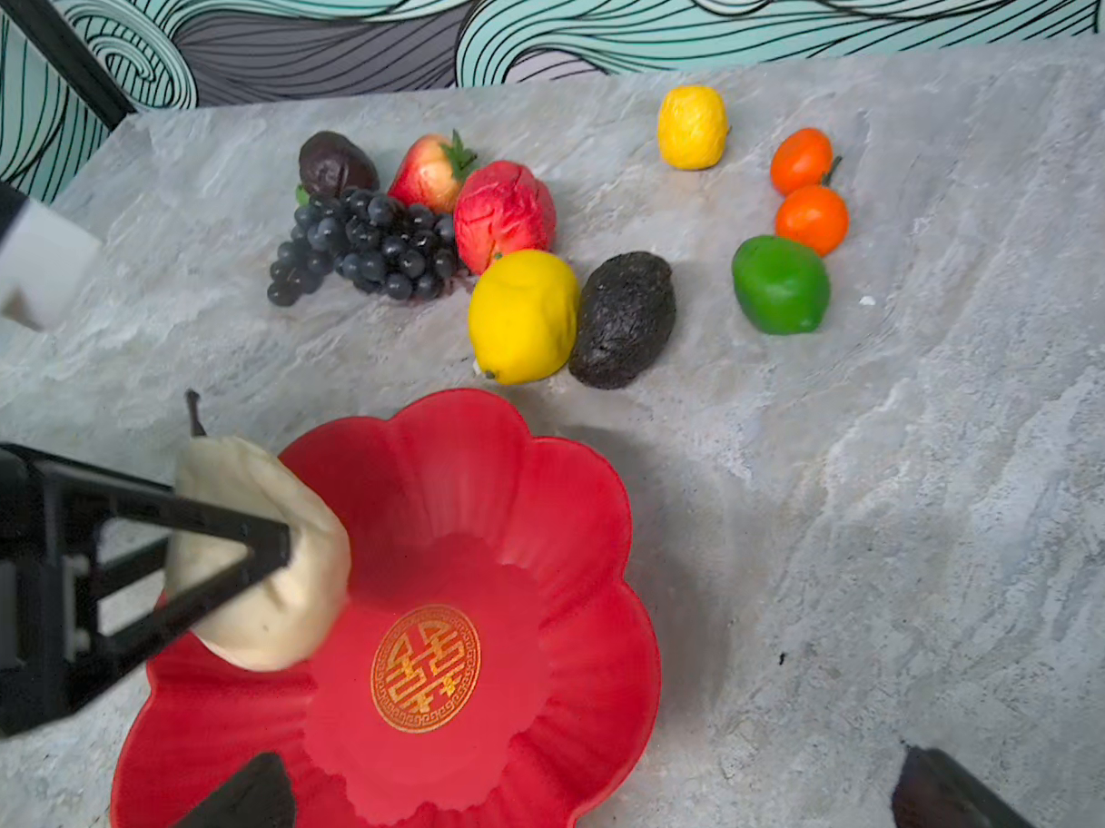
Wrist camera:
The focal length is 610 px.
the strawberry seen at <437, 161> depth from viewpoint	18 in
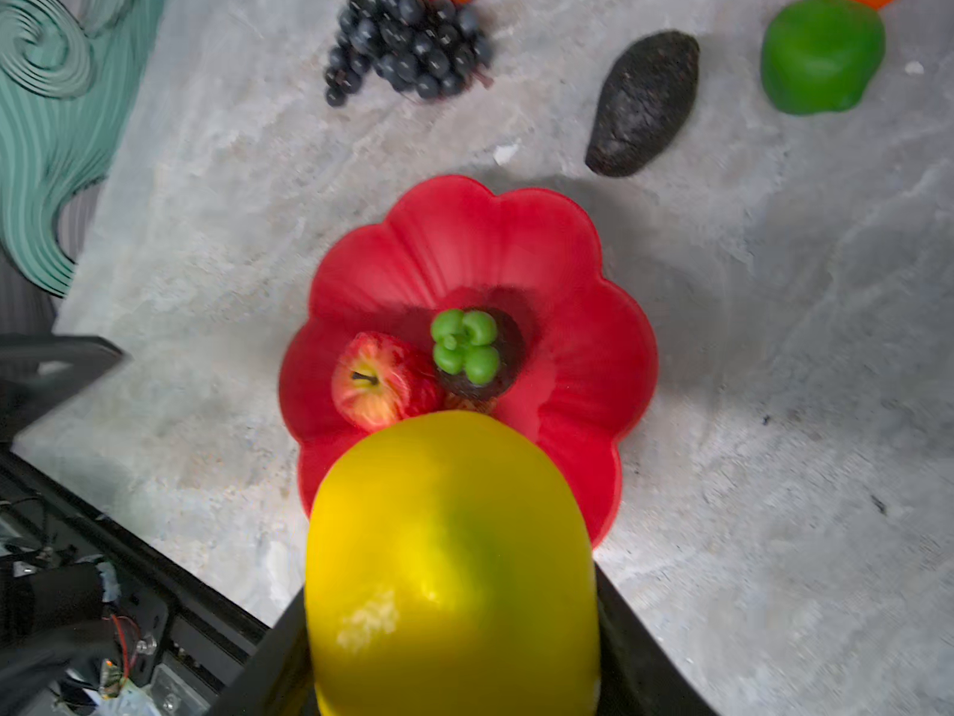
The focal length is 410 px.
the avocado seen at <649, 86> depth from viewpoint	9 in
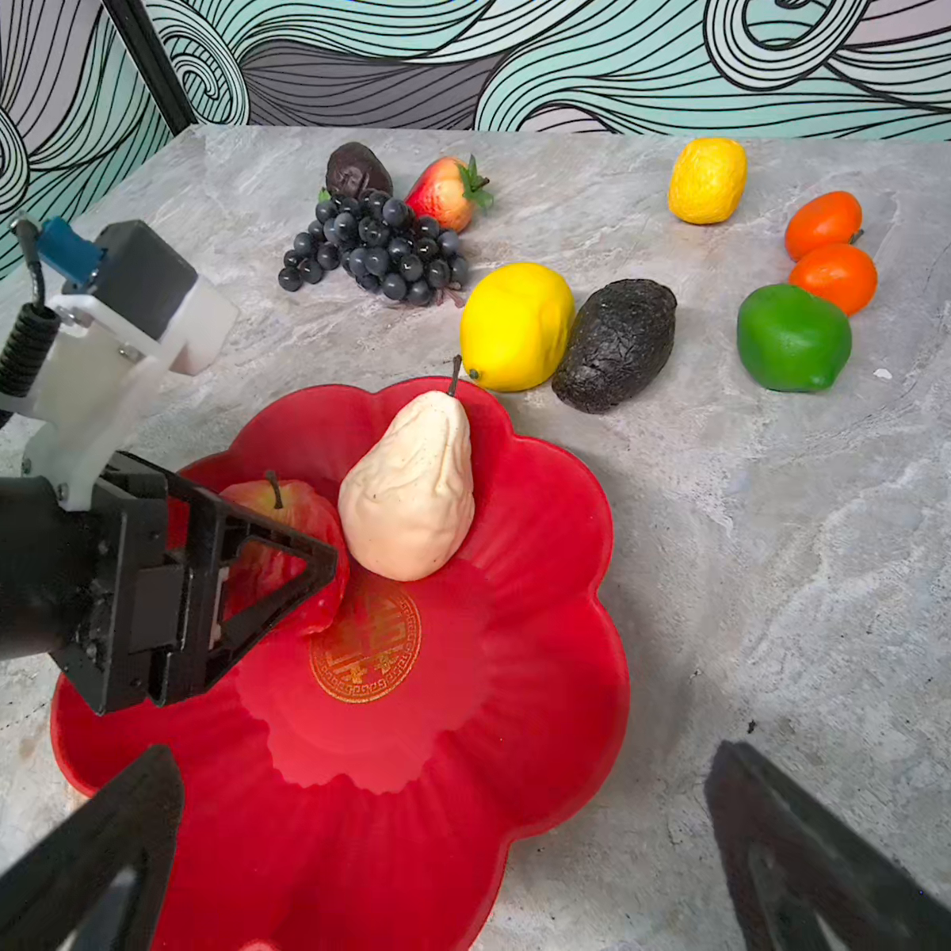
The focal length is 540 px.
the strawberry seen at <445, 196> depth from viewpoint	17 in
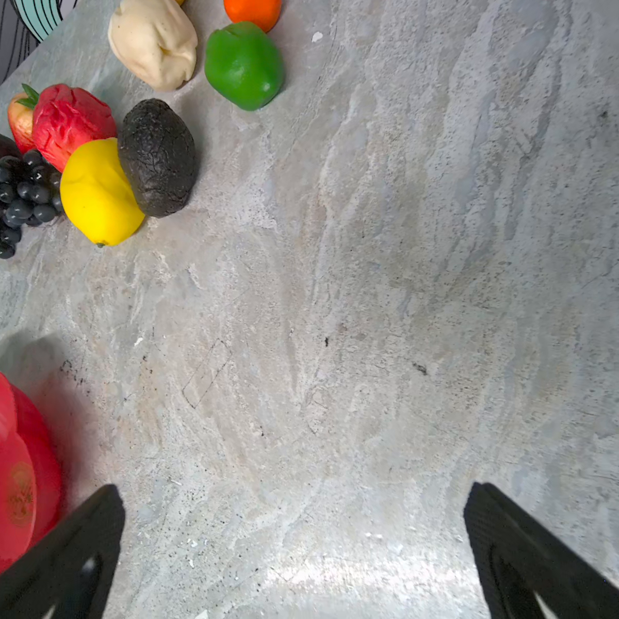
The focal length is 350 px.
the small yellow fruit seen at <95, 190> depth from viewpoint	11 in
